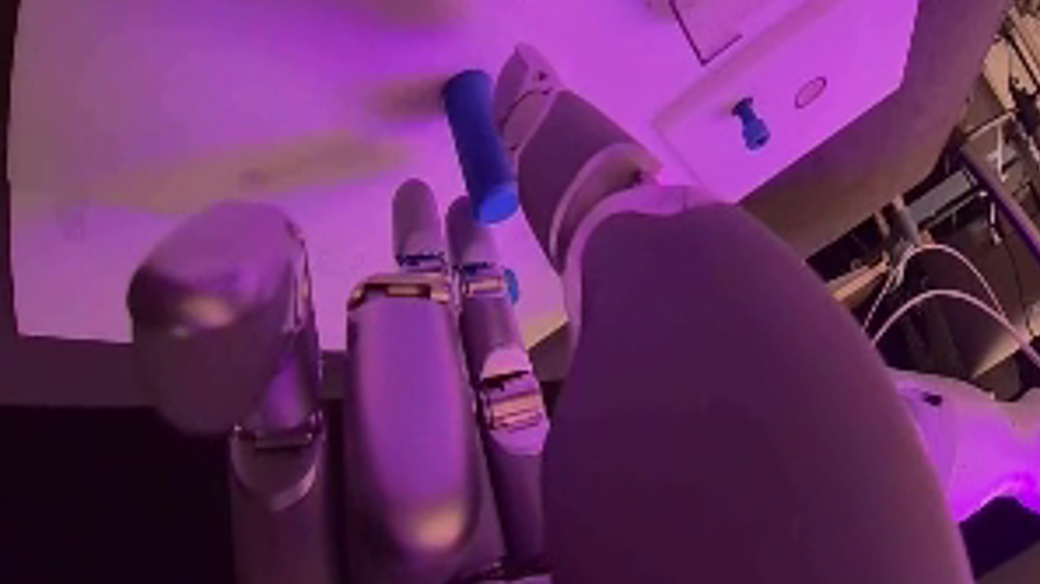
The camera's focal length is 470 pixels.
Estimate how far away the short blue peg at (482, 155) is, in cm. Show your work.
Physical span ≈ 4.5 cm
Edges: (462, 71), (498, 221)
Span in pixels = √((498 − 462)² + (221 − 71)²) = 154 px
Depth = focal length × physical span / span in pixels = 470 × 4.5 / 154 = 13.7 cm
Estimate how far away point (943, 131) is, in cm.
46.2
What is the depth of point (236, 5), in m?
0.10
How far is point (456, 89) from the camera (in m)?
0.14
